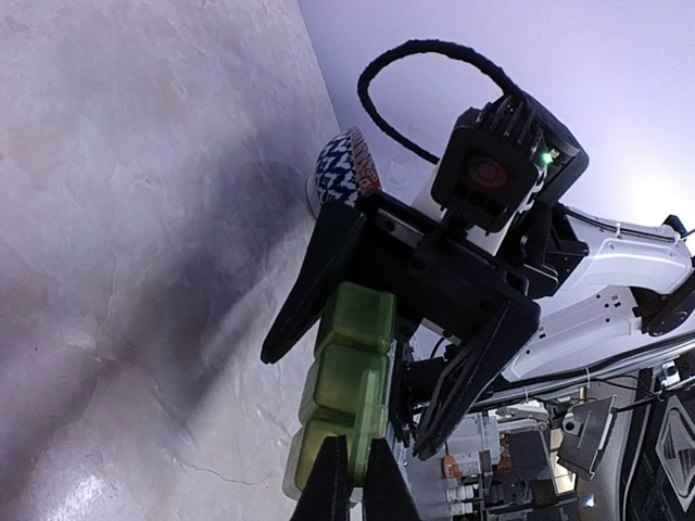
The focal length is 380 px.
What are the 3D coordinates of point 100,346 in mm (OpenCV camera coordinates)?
(-84, 29, 109)

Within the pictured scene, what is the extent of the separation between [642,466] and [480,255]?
5.137 m

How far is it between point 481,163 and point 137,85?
0.512 ft

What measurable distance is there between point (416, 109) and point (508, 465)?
13.140 ft

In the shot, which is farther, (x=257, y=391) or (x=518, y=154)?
(x=257, y=391)

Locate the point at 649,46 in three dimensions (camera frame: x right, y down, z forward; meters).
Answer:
(0.538, -0.385, 0.459)

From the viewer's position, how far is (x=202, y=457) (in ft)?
0.462

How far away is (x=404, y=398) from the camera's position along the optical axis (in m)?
0.481

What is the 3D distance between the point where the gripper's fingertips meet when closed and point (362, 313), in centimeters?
6.1

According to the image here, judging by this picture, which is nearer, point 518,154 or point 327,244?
point 518,154

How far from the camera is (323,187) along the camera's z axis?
0.320 meters

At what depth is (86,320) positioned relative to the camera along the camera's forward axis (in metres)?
0.106

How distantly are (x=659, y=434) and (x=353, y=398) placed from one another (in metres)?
4.789

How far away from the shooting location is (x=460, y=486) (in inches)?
28.97

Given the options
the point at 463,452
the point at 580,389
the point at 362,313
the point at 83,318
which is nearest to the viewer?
the point at 83,318

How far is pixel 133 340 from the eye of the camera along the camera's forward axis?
124 millimetres

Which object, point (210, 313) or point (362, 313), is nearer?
point (362, 313)

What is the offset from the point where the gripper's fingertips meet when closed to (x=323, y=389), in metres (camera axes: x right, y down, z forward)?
(-0.010, -0.008, 0.029)

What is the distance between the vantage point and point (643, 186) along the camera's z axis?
1.838 ft

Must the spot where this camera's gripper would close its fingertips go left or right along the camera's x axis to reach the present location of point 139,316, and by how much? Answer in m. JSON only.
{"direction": "left", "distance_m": 0.081}

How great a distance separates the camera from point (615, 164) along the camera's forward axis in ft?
1.838

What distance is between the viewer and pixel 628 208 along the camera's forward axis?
583 millimetres

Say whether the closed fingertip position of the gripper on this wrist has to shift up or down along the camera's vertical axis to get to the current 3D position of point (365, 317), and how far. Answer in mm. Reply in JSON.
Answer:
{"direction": "up", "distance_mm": 29}

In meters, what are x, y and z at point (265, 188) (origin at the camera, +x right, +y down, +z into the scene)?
(-0.059, -0.052, 0.265)

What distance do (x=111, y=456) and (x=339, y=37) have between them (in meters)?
0.645

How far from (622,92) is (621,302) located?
400 mm

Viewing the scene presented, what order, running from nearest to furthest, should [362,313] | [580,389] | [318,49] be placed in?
[362,313], [318,49], [580,389]
